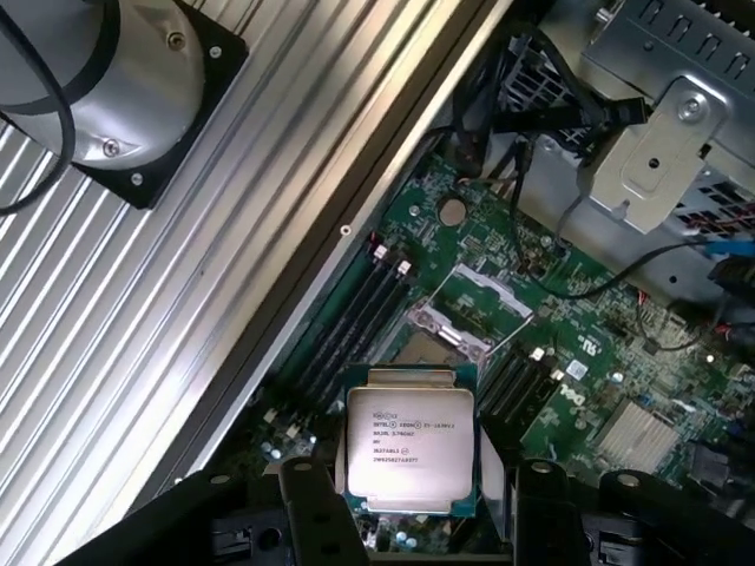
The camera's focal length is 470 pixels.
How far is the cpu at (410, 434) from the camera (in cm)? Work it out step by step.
Actual size ≈ 4.4 cm
Opposite edges: (410, 366), (410, 512)
Size in pixels = 512 − 366 = 146 px
Depth = focal length × actual size / size in pixels = 470 × 4.4 / 146 = 14.2 cm
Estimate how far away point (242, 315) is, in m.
0.386
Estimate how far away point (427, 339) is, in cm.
34.9
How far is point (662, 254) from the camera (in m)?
0.355
